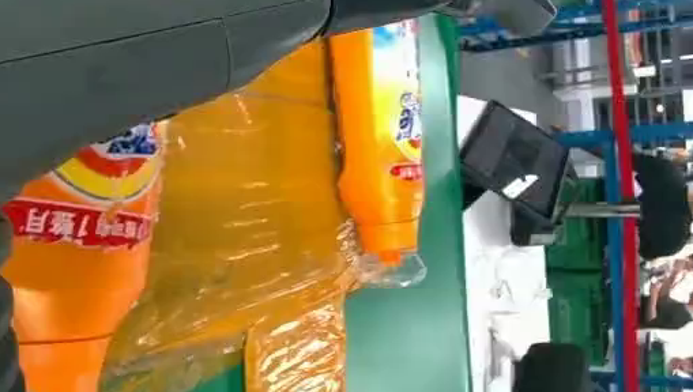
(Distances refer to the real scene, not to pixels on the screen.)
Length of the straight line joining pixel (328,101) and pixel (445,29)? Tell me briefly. About 0.339 meters apart.
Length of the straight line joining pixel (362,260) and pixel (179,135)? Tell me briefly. About 0.256 meters apart.
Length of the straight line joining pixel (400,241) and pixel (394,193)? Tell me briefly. About 0.047 meters apart.
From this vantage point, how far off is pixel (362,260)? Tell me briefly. Its depth is about 0.580 meters.
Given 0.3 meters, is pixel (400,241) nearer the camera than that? No
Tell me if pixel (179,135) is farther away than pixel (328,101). No
